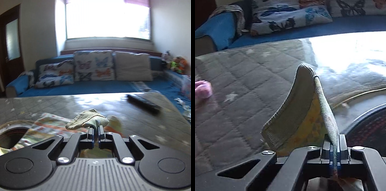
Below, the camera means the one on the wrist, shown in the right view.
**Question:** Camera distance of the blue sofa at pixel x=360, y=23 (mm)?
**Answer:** 1280 mm

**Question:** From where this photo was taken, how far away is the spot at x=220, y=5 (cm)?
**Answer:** 179.8 cm

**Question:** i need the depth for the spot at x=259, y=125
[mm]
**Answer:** 264 mm

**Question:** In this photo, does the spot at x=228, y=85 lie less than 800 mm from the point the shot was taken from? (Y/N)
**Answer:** Y

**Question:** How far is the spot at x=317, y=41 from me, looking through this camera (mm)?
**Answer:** 418 mm

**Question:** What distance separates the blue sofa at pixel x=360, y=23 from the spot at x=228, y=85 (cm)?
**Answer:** 119.2 cm

